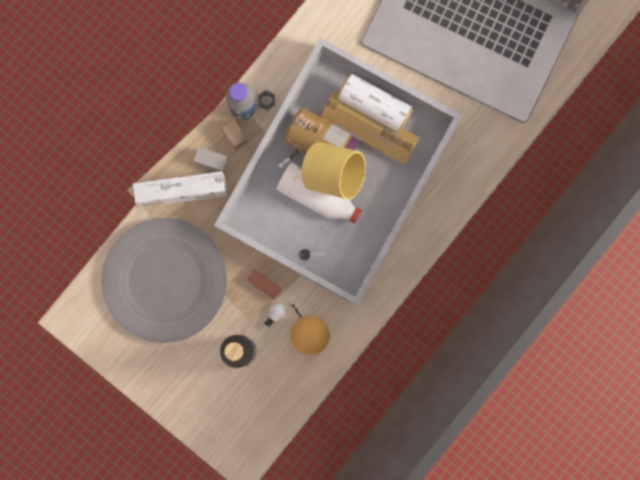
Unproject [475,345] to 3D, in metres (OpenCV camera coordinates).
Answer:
(0.301, 0.204, 2.650)

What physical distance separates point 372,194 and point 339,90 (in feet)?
0.682

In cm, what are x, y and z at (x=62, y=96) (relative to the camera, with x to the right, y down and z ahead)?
(-63.6, -35.4, 338.5)

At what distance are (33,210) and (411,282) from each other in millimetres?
1183

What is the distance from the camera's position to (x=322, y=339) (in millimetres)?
2510

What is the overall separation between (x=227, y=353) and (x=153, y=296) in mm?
292

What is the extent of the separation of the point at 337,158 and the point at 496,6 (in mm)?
463

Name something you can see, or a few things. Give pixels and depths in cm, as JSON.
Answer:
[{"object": "bottle", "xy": [238, 351], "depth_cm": 233.8}]

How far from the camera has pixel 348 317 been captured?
8.447 feet

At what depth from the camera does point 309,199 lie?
2.534 m

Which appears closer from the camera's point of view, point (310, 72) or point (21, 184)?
point (310, 72)

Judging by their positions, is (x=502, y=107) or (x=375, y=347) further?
(x=375, y=347)

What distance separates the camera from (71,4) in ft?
11.162

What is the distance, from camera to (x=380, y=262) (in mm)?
2507

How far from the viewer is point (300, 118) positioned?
2526 mm

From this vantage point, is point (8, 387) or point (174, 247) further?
point (8, 387)

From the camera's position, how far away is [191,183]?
2503 millimetres

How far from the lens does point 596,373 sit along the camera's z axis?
131.54 inches
